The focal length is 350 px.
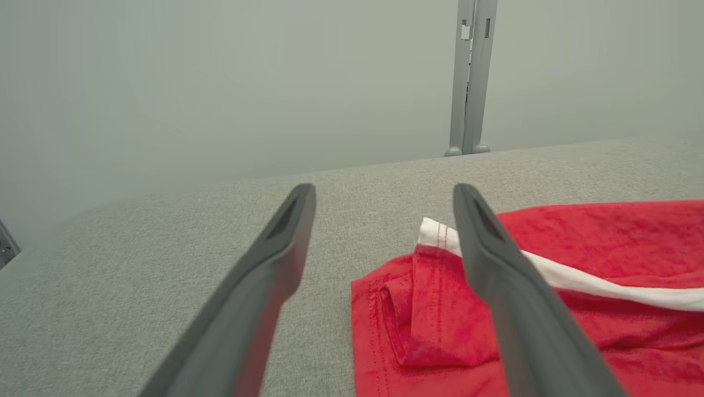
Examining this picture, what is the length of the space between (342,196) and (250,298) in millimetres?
300

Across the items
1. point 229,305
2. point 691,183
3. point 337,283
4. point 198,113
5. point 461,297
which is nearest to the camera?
point 229,305

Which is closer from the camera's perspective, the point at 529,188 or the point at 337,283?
the point at 337,283

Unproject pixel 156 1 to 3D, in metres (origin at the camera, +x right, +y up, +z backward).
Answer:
(-0.319, 0.322, -0.552)

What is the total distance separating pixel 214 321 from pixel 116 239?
350 mm

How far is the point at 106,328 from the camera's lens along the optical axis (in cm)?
25.3

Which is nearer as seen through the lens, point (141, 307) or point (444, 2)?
point (141, 307)

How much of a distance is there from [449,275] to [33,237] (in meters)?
0.918

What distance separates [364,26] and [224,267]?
19.46 inches

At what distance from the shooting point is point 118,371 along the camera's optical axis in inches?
8.82

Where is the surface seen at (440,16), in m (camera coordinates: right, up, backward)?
(0.162, 0.331, -0.604)

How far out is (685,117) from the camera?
2.429ft

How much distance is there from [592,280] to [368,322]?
5.28 inches

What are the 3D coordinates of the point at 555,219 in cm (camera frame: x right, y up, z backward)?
(14.1, -1.4, -23.3)

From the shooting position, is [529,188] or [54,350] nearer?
[54,350]

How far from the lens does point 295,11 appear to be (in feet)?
1.902

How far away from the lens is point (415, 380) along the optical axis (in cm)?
19.3

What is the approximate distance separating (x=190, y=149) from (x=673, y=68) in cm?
102.7

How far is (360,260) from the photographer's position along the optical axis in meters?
0.282

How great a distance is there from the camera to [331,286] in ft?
0.861

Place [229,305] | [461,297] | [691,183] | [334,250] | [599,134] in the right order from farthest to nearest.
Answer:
[599,134]
[691,183]
[334,250]
[461,297]
[229,305]

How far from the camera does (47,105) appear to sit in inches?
24.36

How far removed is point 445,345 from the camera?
19.6 centimetres
